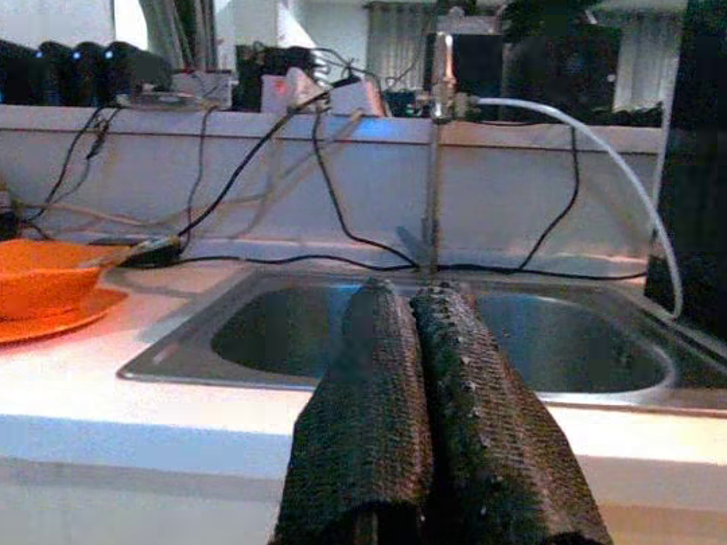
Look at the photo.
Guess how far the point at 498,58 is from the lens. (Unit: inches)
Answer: about 31.7 inches
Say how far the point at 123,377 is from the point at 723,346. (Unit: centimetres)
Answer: about 55.0 centimetres
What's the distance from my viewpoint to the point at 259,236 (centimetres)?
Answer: about 83.6 centimetres
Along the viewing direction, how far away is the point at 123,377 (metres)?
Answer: about 0.415 metres
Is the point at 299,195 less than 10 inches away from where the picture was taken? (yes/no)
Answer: no
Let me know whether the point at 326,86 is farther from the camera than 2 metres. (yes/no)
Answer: no
